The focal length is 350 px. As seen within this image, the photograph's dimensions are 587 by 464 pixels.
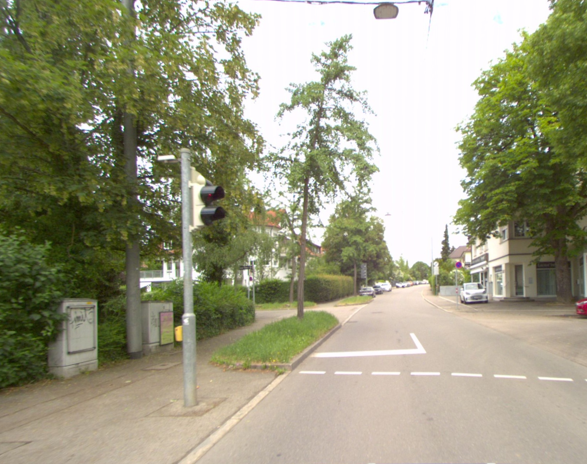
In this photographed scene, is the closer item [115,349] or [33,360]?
[33,360]

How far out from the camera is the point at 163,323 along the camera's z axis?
407 inches

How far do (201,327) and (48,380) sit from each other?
18.9 feet

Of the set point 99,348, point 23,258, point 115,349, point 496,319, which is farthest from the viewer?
point 496,319

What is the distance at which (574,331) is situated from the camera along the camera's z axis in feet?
33.7

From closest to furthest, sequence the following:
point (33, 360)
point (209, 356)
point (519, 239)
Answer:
point (33, 360)
point (209, 356)
point (519, 239)

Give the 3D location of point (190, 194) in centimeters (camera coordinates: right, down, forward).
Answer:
(-132, -47, 541)

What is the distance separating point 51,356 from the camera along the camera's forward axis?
7.33 metres

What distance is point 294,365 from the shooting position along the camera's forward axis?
24.0 ft

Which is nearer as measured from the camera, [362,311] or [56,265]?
[56,265]

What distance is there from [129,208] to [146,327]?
9.71ft

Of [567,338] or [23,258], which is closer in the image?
[23,258]

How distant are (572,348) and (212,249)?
1700cm

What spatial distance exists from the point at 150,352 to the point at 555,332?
1281cm

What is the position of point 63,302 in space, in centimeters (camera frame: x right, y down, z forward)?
(-422, 142, 774)

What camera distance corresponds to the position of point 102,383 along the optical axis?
749 cm

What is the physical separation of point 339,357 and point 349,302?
71.6ft

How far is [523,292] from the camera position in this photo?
23.7 meters

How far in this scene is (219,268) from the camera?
20.9m

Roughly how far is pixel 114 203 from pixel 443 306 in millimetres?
24309

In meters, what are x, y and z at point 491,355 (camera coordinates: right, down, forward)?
(4.88, 3.00, 7.63)

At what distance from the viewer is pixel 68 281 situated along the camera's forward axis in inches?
343

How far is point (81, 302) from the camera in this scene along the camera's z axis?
884cm
